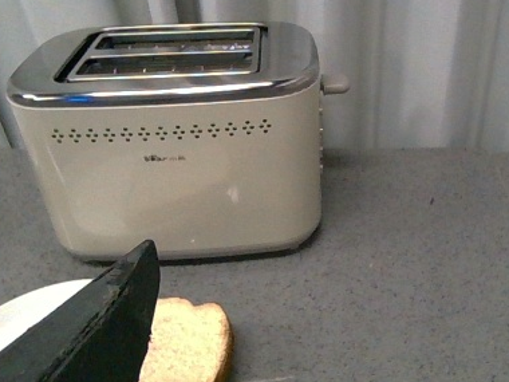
[request] Where do I need to move, side to side and up and down, to be pointing at the bread @ (186, 362)?
[reply] left 10.2 centimeters and down 24.7 centimeters
[request] What forward advance puts the fingertips level with the bread @ (186, 362)?
[reply] roughly 16.1 centimeters
